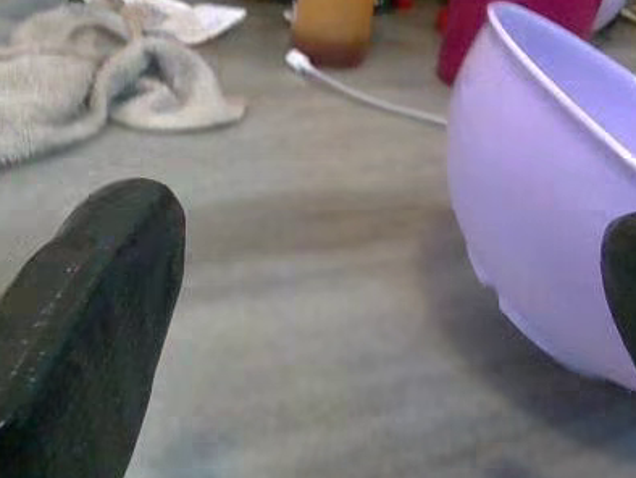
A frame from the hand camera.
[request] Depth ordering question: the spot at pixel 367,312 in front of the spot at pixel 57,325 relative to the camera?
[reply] No.
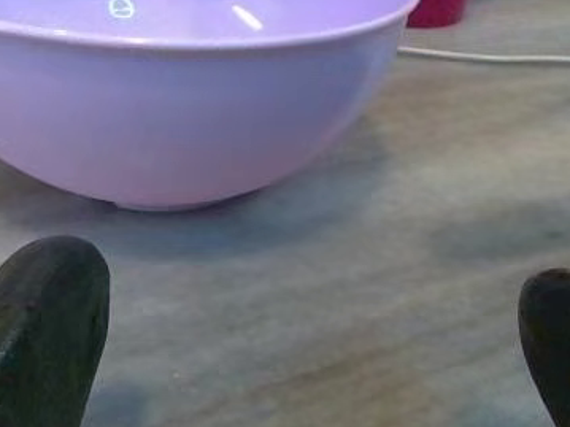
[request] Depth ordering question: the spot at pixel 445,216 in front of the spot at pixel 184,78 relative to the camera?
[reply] No.
